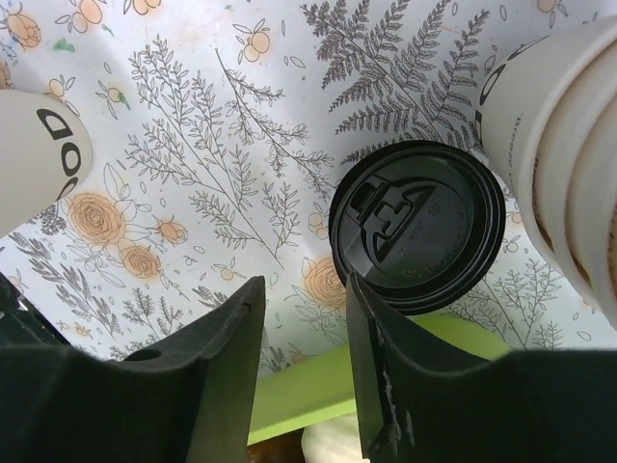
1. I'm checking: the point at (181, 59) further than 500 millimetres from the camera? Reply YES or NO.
NO.
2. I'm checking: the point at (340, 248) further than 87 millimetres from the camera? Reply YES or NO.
YES.
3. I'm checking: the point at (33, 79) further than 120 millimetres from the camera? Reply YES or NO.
YES.
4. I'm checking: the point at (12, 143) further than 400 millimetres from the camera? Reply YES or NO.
NO.
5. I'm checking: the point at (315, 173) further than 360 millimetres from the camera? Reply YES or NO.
NO.
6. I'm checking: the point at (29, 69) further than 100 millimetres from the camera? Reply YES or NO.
YES.
